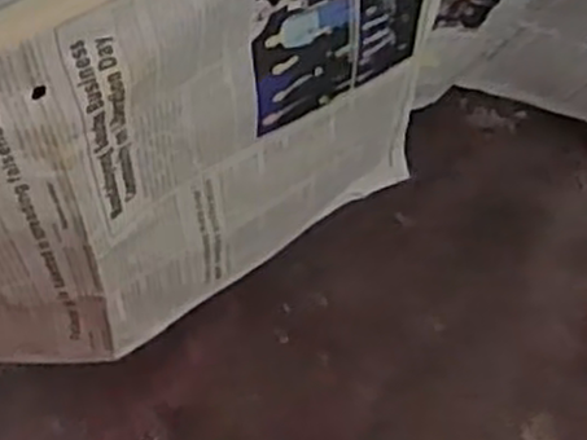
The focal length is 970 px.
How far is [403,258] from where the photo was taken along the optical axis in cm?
95.2

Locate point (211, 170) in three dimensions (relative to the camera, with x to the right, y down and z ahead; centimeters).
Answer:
(-5.1, -3.1, 60.7)

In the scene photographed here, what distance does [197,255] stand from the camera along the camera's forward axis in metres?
0.654

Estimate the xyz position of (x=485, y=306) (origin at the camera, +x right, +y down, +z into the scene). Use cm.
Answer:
(18.4, 8.3, 94.7)

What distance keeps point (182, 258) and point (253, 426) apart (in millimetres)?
285

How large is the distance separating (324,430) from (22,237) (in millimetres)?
432

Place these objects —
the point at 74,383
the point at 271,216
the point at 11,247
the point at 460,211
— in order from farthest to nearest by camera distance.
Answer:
the point at 460,211, the point at 74,383, the point at 271,216, the point at 11,247

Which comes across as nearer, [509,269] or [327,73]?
[327,73]

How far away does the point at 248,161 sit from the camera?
0.625 meters

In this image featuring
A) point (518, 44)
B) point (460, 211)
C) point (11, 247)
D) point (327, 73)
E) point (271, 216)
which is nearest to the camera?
point (11, 247)

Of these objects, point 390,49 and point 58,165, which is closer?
point 58,165

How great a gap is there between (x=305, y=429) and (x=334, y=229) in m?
0.194

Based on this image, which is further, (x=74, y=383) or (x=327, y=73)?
(x=74, y=383)

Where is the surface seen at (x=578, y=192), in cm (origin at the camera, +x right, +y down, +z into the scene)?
(28.4, -2.7, 99.5)

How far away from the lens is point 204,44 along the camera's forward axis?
0.511 m

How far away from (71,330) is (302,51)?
243 millimetres

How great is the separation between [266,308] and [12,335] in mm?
309

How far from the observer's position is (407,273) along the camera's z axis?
94.8 cm

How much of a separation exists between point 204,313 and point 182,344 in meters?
0.037

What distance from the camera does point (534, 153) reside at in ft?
3.334

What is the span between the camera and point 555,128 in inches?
40.45

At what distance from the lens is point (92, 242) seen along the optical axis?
21.89 inches

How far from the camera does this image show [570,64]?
78.3 centimetres
